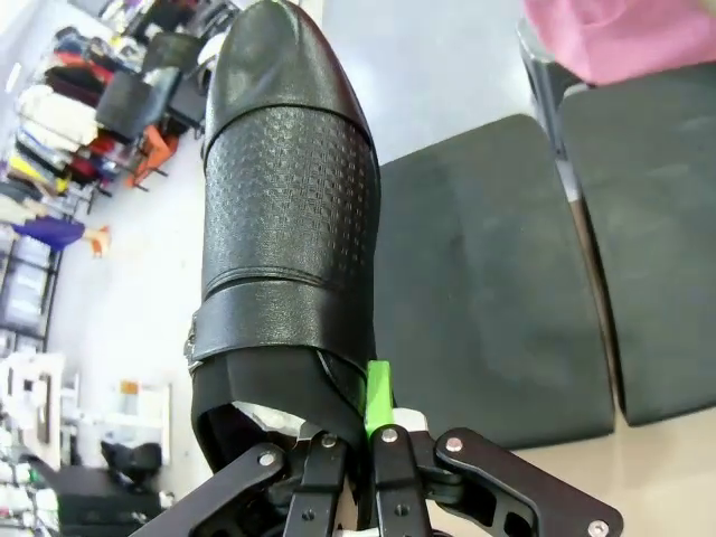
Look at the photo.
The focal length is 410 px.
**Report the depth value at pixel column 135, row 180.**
Pixel column 135, row 180 sits about 3227 millimeters away.

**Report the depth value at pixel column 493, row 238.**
Pixel column 493, row 238 sits about 296 millimeters away.

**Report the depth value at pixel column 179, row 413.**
Pixel column 179, row 413 sits about 2051 millimeters away.

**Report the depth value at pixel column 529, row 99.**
Pixel column 529, row 99 sits about 1407 millimeters away.

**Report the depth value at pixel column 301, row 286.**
Pixel column 301, row 286 sits about 118 millimeters away.

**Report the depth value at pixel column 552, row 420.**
Pixel column 552, row 420 sits about 264 millimeters away.

